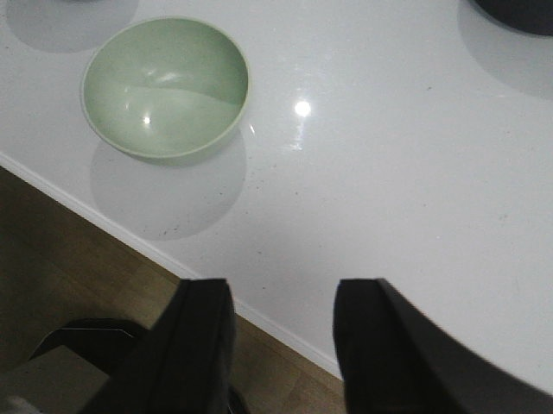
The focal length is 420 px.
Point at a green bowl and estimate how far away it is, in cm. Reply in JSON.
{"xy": [166, 85], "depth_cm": 39.2}
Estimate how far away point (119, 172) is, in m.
0.373
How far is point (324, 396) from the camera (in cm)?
101.8
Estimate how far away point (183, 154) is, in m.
0.313
